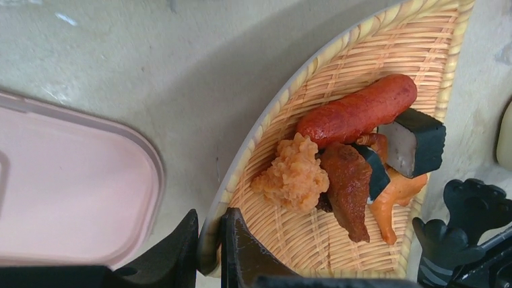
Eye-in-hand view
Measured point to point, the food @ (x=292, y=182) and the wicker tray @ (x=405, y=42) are 13.2 cm apart.
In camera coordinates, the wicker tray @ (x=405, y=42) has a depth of 19.4 cm.
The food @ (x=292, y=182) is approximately 3.0 cm in width.
